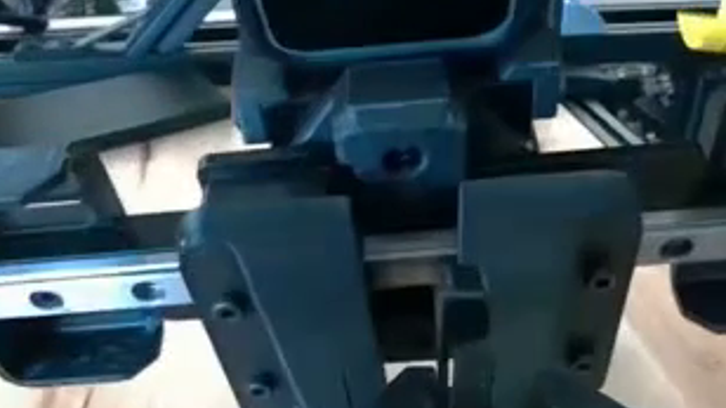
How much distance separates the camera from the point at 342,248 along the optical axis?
119 millimetres

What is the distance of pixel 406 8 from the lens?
0.124m

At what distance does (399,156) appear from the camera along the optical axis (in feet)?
0.417

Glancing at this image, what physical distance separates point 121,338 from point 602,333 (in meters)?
0.106

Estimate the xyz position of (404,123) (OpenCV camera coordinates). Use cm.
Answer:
(0.6, -1.2, 11.9)

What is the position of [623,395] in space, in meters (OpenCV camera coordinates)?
(0.075, 0.055, 0.213)

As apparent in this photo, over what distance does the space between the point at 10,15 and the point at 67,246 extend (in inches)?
15.17

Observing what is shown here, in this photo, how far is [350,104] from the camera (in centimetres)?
12.0

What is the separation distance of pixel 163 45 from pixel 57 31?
83mm

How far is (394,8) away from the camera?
124mm

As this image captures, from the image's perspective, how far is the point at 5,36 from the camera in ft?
1.578

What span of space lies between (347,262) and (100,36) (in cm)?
38.2

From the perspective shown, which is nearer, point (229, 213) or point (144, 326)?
point (229, 213)

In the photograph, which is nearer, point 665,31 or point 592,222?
point 592,222

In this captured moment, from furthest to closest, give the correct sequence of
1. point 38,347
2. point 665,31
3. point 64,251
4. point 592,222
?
1. point 665,31
2. point 38,347
3. point 64,251
4. point 592,222

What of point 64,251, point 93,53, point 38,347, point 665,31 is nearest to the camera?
point 64,251

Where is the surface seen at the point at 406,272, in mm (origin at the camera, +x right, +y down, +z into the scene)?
(8, 12, 130)

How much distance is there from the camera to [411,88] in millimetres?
122

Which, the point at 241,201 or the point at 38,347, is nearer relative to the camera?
the point at 241,201

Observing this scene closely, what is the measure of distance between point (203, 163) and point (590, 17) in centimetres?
41.8

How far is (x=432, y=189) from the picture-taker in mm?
128

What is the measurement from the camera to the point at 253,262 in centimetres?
12.1
